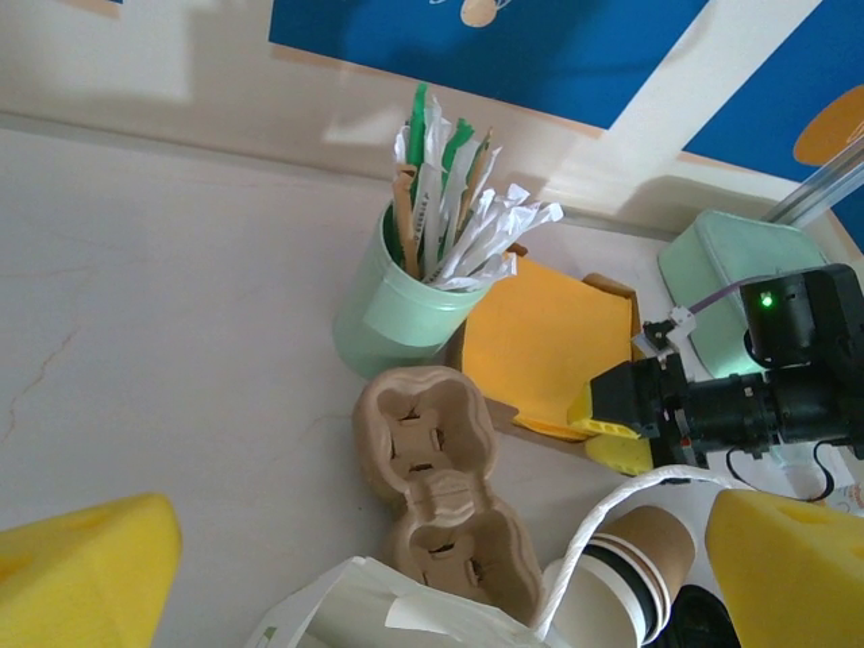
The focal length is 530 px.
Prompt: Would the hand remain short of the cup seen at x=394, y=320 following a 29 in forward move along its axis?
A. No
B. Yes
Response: A

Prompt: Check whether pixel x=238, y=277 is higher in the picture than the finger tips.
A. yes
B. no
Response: A

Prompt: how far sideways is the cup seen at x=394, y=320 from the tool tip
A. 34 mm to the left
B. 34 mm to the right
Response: A

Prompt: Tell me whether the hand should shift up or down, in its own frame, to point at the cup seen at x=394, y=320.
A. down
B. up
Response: A

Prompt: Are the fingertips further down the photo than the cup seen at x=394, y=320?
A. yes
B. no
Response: A

